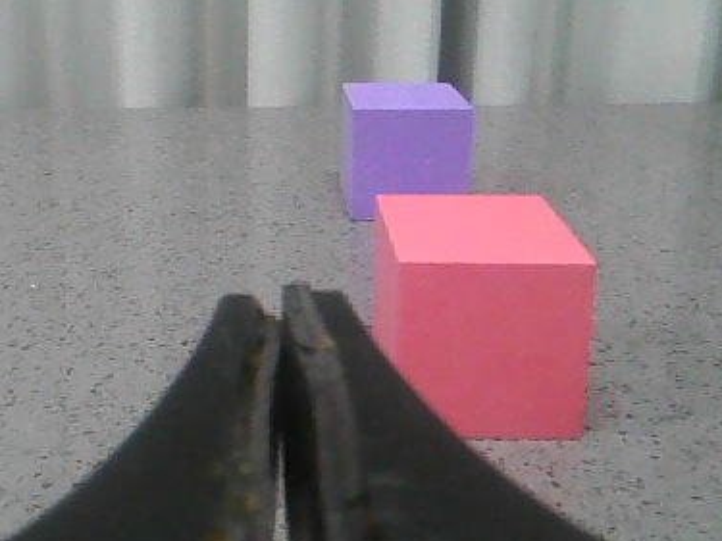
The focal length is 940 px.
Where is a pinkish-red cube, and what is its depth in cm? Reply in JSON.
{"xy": [482, 278], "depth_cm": 28.6}
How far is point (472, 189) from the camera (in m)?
0.540
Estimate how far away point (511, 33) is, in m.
0.724
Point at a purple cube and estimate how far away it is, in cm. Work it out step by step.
Location: (405, 129)
Opposite edges: (343, 151), (470, 151)
Size in pixels = 470 - 343 = 127 px
Physical size: about 6.4 cm
Depth = focal length * physical size / size in pixels = 940 * 6.4 / 127 = 47.4 cm
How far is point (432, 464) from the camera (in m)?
0.077
